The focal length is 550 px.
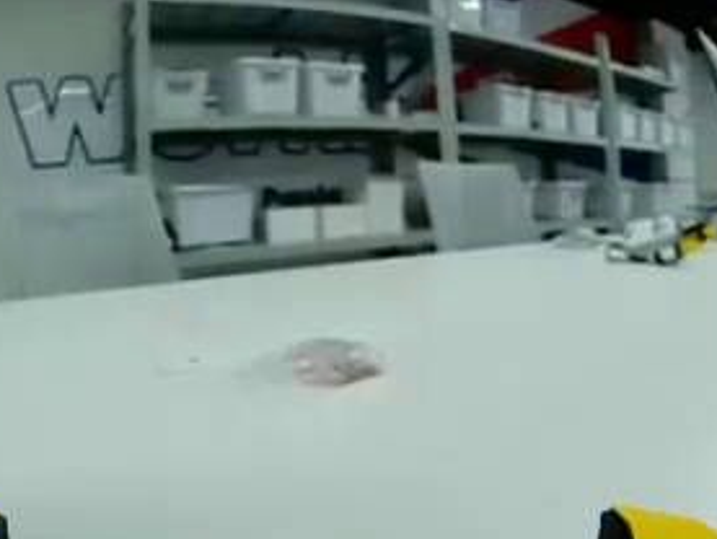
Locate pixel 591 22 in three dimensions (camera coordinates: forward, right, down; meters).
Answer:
(4.619, 2.318, -2.384)

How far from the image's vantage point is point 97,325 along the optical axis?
0.741 metres

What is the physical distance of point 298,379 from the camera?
484 mm

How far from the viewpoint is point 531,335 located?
1.965 feet

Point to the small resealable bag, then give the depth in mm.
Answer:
(332, 361), 498 mm

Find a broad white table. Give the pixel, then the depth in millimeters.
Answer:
(322,516), 264 millimeters

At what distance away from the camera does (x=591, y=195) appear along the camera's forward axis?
3877 millimetres

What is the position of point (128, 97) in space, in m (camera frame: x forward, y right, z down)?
(2.526, -1.159, -0.889)

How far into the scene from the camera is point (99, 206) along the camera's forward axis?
1.286m

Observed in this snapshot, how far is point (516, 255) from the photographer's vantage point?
1344 millimetres

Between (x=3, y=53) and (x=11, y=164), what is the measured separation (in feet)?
1.961

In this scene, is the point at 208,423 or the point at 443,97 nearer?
the point at 208,423

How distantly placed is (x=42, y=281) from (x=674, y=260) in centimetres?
144.6

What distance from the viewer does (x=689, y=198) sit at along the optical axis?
4567 millimetres

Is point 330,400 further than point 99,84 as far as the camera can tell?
No

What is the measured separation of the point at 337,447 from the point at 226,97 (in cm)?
225.5

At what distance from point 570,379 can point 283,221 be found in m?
2.256

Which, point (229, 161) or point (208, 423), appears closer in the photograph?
point (208, 423)

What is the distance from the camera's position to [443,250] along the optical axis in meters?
1.490
